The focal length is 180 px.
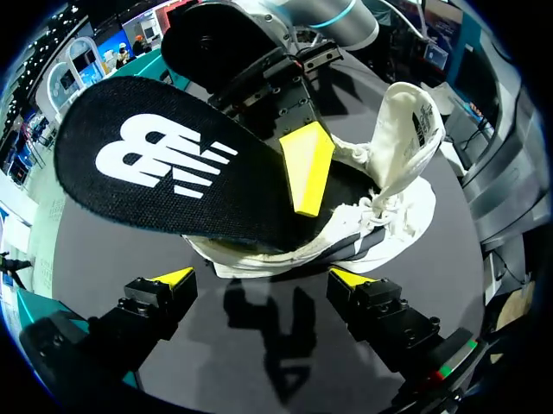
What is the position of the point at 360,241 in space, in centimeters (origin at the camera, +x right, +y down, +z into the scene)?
(7.4, 2.8, 13.5)

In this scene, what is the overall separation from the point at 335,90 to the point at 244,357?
51.7cm

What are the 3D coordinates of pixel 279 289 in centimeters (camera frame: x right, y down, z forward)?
(0.9, 8.8, 18.1)

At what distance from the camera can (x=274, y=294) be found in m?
0.18

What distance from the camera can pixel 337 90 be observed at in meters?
0.35

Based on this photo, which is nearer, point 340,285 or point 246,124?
point 340,285

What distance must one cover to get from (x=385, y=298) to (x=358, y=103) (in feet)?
1.31

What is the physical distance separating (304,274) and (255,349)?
0.10 metres

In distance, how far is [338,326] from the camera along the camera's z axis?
0.16 m

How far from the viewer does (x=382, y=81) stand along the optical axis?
397 millimetres

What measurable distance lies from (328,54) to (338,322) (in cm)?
24.1

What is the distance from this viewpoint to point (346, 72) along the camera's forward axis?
411 mm

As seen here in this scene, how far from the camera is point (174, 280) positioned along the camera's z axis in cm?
7.8

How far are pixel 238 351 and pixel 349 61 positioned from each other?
0.83 m

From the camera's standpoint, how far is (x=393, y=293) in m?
0.06

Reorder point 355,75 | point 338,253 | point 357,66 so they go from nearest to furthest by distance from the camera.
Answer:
1. point 338,253
2. point 355,75
3. point 357,66

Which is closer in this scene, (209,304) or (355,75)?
(209,304)

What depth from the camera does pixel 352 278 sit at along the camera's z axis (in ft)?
0.30

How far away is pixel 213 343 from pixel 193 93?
510mm

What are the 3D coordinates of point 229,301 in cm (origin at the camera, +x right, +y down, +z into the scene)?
(-4.5, 10.3, 17.6)

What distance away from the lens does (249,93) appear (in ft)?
0.37

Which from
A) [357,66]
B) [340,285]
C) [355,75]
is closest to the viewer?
[340,285]
